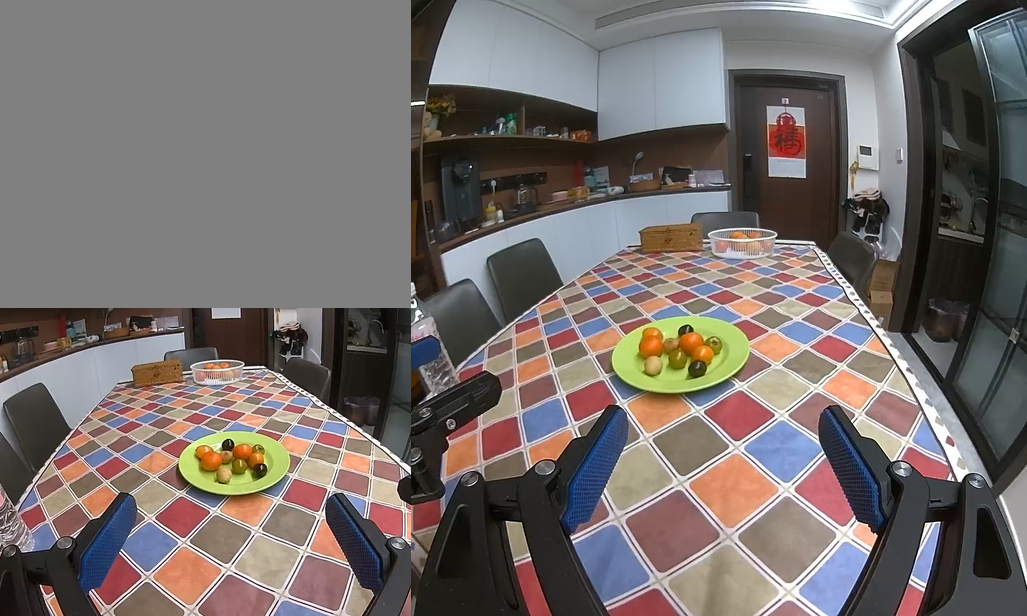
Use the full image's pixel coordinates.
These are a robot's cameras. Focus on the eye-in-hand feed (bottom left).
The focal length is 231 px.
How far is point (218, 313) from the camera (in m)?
2.333
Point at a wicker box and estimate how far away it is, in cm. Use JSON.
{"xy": [158, 373], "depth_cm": 106.1}
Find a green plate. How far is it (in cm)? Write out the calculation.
Location: (277, 472)
Opposite edges: (177, 465), (289, 461)
Span in pixels = sqrt((289 - 177)^2 + (465 - 461)^2) = 112 px
Physical span: about 21.7 cm
Distance from the camera = focal length * physical span / span in pixels = 231 * 21.7 / 112 = 44.8 cm
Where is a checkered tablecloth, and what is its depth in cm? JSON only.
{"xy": [218, 549], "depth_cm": 28.2}
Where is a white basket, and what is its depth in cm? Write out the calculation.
Location: (217, 372)
Opposite edges: (192, 372), (243, 372)
Span in pixels = 243 - 192 = 51 px
Physical span: about 23.5 cm
Distance from the camera = focal length * physical span / span in pixels = 231 * 23.5 / 51 = 106.4 cm
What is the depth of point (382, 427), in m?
1.411
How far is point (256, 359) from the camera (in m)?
2.650
